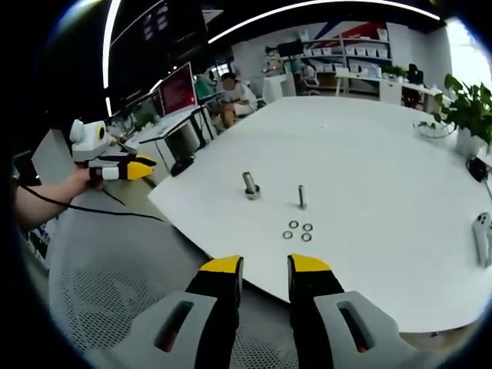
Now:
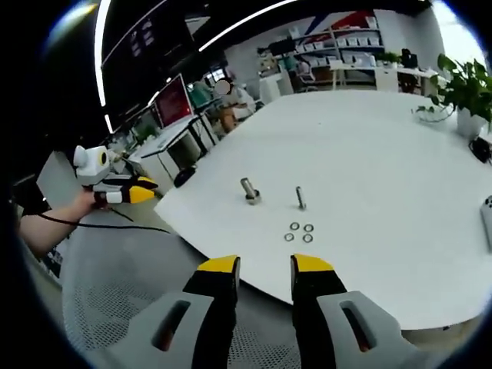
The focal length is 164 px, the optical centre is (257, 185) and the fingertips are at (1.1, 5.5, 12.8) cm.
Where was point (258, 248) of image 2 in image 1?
[257, 245]
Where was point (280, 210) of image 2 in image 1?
[279, 207]
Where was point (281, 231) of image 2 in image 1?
[280, 229]
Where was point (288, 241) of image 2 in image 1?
[287, 239]
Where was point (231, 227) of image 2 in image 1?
[229, 221]
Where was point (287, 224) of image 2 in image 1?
[286, 221]
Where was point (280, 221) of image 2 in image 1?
[279, 218]
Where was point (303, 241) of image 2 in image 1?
[301, 239]
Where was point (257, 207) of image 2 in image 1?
[257, 202]
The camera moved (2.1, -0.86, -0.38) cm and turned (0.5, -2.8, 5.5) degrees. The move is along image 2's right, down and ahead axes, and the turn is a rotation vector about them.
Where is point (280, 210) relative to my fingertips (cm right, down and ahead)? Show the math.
Match in image 1: (279, 207)
Lens distortion: small
Corrected for the turn = (279, 207) rotated by (-0.5, 2.8, -5.5) degrees = (289, 206)
Shift in x = 289 - 280 = 9 px, too small to triangulate
Estimated depth: about 35.0 cm
Right of the camera = (x - centre x) * depth / focal length = (280 - 257) * 35.0 / 164 = 4.9 cm
Down from the camera = (y - centre y) * depth / focal length = (210 - 185) * 35.0 / 164 = 5.3 cm
Offset = (right, down, depth) - fingertips = (4.9, 5.3, 35.0) - (1.1, 5.5, 12.8) = (3.8, -0.2, 22.2) cm
Would closing now pinch that exact spot? no
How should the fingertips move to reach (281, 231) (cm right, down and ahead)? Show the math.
Match in image 1: (280, 229)
Lens distortion: small
Corrected for the turn = (280, 229) rotated by (-0.5, 2.8, -5.5) degrees = (293, 228)
Shift in x = 293 - 281 = 12 px
Pixels from centre = 293 - 257 = 36 px
Depth = (focal length * move right - pixels from centre * move ahead) / shift = (164 * 2.1 - 36 * (-0.38)) / 12 = (344.4 - (-13.68)) / 12 = 358.08 / 12 = 29.8 cm
Right of the camera: about 4.5 cm
Down from the camera: about 8.8 cm
Offset = (right, down, depth) - fingertips = (4.5, 8.8, 29.8) - (1.1, 5.5, 12.8) = (3.4, 3.3, 17.0) cm
Would closing now pinch that exact spot? no
